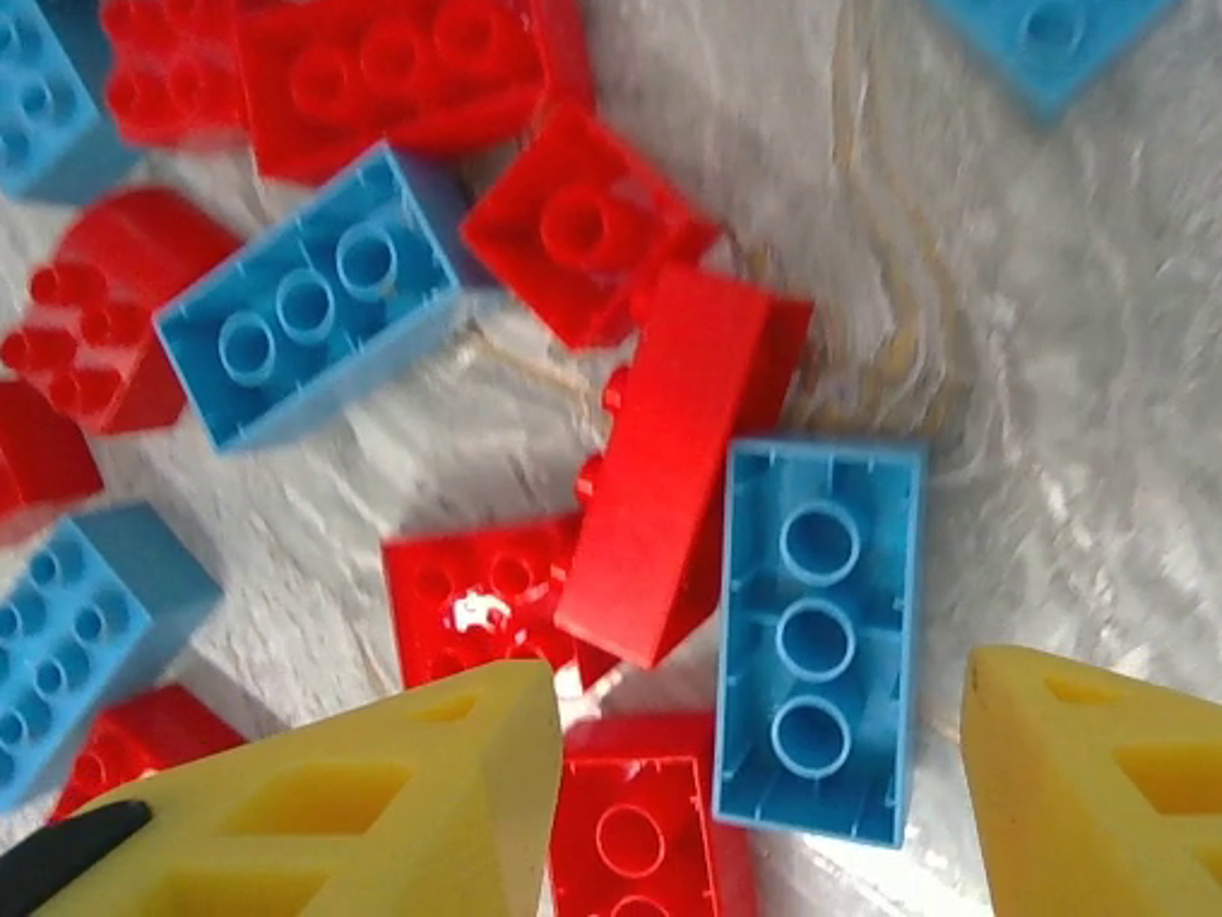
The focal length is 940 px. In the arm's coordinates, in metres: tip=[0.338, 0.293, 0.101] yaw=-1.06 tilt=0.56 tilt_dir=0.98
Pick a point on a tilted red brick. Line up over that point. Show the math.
Tilted red brick: pixel (669, 460)
Where the gripper would land: (859, 576)
Error right in the picture ≈ -0.028 m
Error up in the picture ≈ 0.020 m
Picture right, in the arm's axes = (cos(yaw), sin(yaw)) = (cos(-1.06), sin(-1.06)) = (0.489, -0.872)
Picture up, in the arm's axes = (-sin(yaw), cos(yaw)) = (0.872, 0.489)
Move = error right × picture right + error up × picture up = -0.028 × (0.489, -0.872) + 0.020 × (0.872, 0.489) = (0.004, 0.034) m
Goal = tip + move = (0.338, 0.293) + (0.004, 0.034) = (0.342, 0.327) m
Length of the move = √(0.004² + 0.034²) = 0.034 m
Lined up before moving (within 0.02 m)? 0.034 ≥ 0.02, so no
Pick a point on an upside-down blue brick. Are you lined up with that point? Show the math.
Upside-down blue brick: pixel (814, 634)
Where the gripper would land: (859, 576)
Error right in the picture ≈ -0.008 m
Error up in the picture ≈ -0.010 m
Picture right, in the arm's axes = (cos(yaw), sin(yaw)) = (cos(-1.06), sin(-1.06)) = (0.489, -0.872)
Picture up, in the arm's axes = (-sin(yaw), cos(yaw)) = (0.872, 0.489)
Move = error right × picture right + error up × picture up = -0.008 × (0.489, -0.872) + (-0.010) × (0.872, 0.489) = (-0.013, 0.002) m
Goal = tip + move = (0.338, 0.293) + (-0.013, 0.002) = (0.325, 0.295) m
Length of the move = √((-0.013)² + 0.002²) = 0.013 m
Lined up (within 0.02 m)? 0.013 < 0.02, so yes
